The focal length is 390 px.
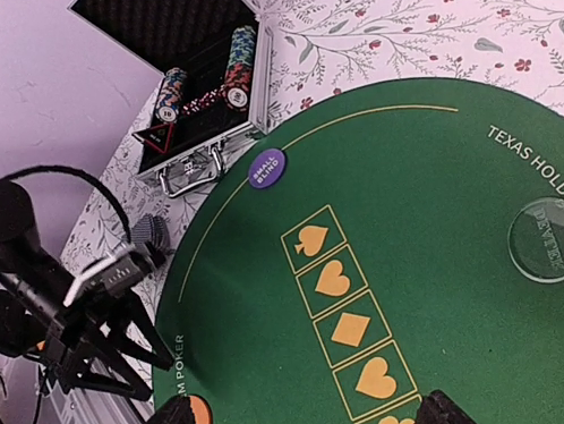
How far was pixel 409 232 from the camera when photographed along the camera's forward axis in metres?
0.29

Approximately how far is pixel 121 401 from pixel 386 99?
45.4cm

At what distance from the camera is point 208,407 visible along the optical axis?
326mm

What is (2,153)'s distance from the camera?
0.58 m

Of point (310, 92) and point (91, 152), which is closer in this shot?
point (310, 92)

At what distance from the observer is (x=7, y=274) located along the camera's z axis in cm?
28.1

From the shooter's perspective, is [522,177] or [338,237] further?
[338,237]

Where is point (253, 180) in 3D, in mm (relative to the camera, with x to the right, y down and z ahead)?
(-31, -33, 410)

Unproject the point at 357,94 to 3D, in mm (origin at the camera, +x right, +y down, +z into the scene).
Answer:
(77, -121, 381)

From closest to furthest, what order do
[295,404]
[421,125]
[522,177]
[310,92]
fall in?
[522,177] → [295,404] → [421,125] → [310,92]

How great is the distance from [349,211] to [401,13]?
0.26 meters

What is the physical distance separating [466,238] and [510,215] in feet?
0.12

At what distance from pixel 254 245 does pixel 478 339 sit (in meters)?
0.22

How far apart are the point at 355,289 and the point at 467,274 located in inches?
3.51

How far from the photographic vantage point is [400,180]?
313 mm

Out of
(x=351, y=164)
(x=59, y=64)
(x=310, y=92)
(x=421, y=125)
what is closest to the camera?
(x=421, y=125)

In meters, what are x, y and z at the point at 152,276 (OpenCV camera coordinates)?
(-0.161, 0.078, 0.456)

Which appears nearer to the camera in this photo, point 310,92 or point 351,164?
point 351,164

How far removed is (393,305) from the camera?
274mm

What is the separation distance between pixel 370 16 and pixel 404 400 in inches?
16.52

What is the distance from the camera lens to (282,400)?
0.29 m

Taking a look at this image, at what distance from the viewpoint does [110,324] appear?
0.35 metres

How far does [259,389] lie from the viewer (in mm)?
306
